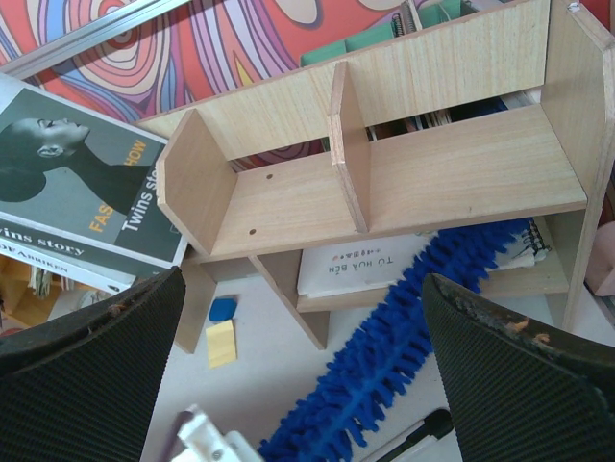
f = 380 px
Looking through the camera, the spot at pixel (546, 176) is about 335 mm away.
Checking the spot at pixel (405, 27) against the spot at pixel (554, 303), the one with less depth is the spot at pixel (554, 303).
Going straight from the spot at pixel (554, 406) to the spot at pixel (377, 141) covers 416 mm.
